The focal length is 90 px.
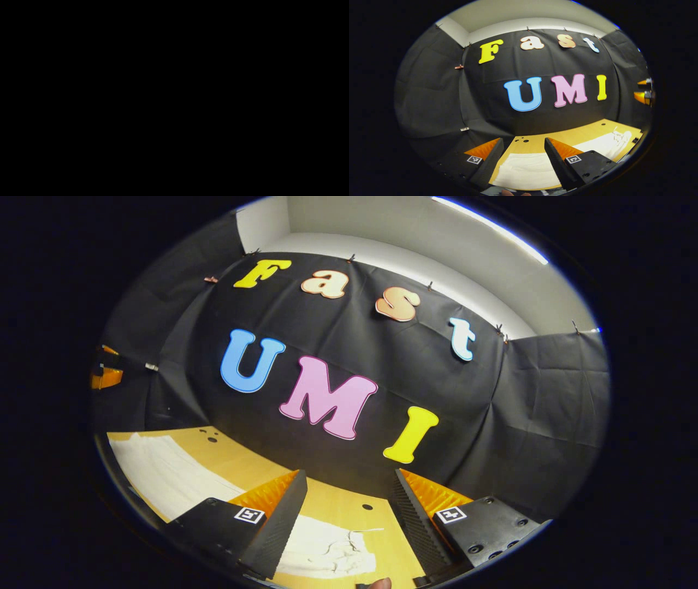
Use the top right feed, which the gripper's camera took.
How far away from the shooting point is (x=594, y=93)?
736 mm

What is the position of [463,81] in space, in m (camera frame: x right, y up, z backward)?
(-0.699, 0.243, -0.833)

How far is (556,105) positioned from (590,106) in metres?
0.426

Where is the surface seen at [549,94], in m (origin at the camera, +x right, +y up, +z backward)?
(0.239, 0.048, -0.782)

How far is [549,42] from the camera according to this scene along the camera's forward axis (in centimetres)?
71.9

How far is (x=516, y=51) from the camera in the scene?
0.768 metres

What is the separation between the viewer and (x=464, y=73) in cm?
83.4

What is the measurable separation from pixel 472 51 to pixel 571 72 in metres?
1.222

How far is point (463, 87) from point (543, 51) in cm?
99.2

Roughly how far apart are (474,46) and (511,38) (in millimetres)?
528

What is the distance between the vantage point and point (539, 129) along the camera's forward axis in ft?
2.788

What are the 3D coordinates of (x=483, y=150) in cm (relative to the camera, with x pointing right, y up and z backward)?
(-5.7, -8.3, -9.5)

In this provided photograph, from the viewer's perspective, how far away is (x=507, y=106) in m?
0.824

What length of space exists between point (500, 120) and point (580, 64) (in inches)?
42.97

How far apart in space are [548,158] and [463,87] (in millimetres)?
1112

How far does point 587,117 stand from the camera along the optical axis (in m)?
0.770

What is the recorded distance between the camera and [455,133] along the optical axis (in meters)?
0.579

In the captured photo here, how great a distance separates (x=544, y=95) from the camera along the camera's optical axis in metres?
0.787
